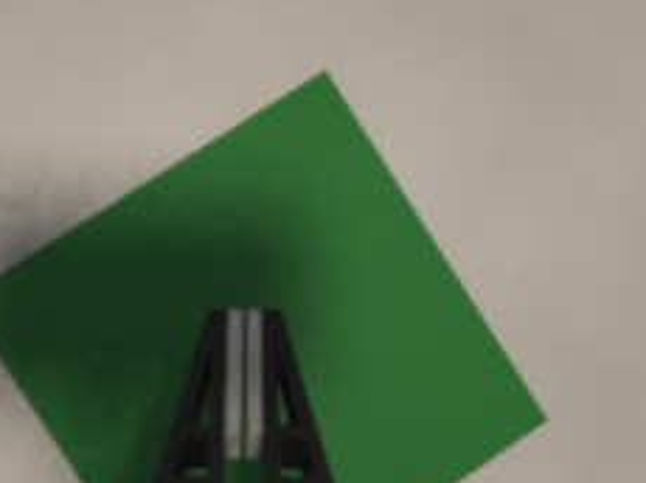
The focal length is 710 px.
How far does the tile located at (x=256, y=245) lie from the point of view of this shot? 142 mm
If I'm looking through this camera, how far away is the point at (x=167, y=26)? 144 mm
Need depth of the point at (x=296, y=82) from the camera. 148 mm
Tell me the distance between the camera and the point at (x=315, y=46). 149 mm
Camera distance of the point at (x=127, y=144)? 141 mm
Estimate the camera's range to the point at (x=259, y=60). 147 mm
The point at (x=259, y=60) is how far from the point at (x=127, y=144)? 32 mm
